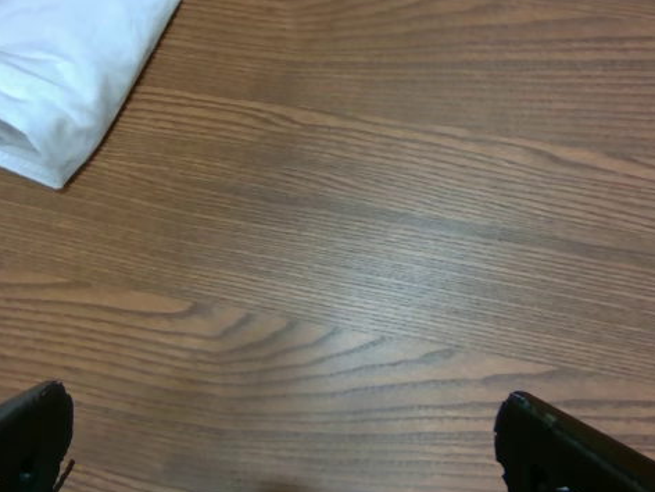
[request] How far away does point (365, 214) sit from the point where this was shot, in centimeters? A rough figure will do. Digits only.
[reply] 33
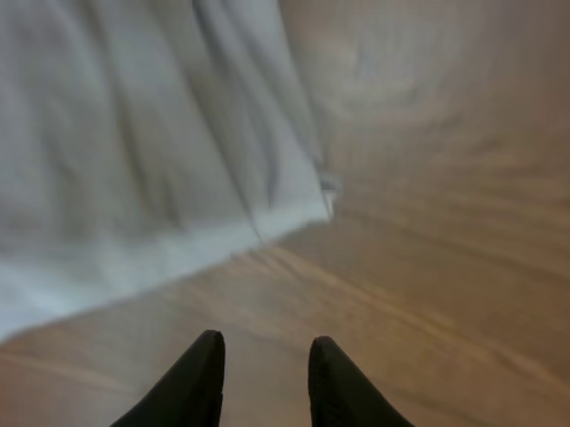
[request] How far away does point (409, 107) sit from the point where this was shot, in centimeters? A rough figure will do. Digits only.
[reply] 23
